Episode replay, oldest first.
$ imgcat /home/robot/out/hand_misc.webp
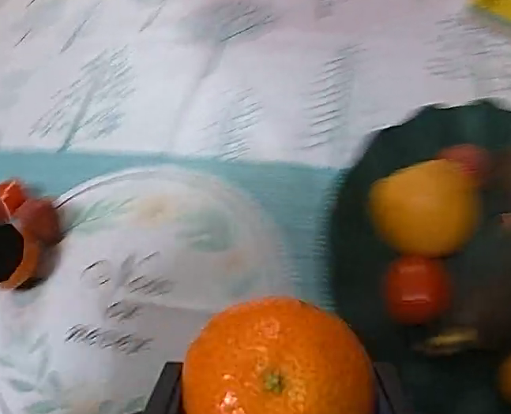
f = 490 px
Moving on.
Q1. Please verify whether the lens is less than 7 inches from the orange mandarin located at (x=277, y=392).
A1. Yes.

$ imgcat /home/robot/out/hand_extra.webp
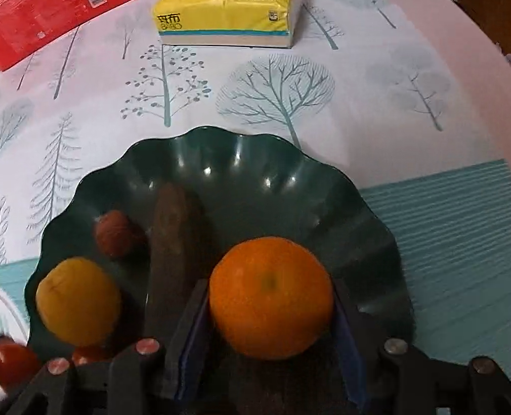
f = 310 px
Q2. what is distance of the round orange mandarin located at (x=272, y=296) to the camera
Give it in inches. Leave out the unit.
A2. 3.7

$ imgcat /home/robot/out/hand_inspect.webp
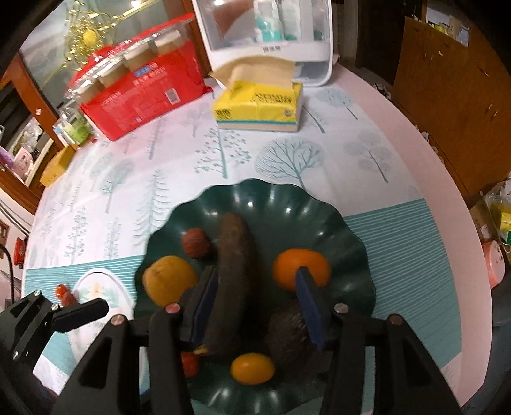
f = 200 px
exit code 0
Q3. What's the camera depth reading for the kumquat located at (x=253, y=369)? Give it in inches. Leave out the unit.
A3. 4.8

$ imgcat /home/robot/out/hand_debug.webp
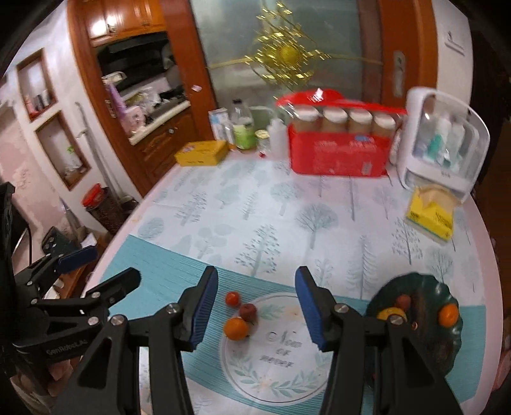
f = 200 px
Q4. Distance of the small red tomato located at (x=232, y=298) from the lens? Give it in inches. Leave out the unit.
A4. 12.2

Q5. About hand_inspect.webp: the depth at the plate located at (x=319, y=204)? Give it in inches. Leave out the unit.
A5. 7.3

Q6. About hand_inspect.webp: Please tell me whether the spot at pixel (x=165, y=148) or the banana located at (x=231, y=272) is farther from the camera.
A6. spot at pixel (x=165, y=148)

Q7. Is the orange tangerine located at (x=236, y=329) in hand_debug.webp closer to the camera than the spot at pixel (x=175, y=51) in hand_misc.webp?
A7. Yes.

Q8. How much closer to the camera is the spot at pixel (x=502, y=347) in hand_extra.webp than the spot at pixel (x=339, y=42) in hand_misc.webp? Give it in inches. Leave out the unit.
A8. 9.9

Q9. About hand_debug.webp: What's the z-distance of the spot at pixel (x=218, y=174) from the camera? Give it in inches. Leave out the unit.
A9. 23.6

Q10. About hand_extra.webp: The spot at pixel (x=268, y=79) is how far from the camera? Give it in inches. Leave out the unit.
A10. 9.5

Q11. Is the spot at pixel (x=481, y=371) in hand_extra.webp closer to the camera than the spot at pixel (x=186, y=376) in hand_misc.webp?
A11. Yes.

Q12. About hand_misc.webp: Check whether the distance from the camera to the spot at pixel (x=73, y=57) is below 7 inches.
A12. No.

